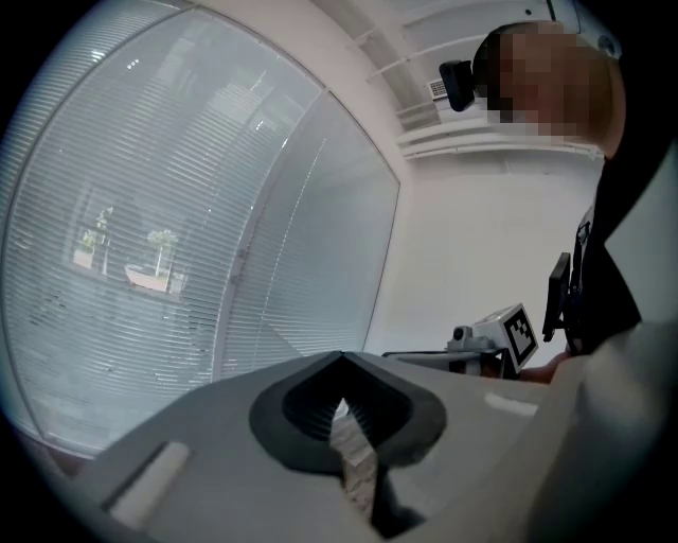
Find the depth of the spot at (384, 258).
1366 mm
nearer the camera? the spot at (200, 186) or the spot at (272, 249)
the spot at (200, 186)
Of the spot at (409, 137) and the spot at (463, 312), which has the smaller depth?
the spot at (463, 312)
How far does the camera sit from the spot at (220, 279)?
521 mm
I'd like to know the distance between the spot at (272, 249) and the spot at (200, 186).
382 mm
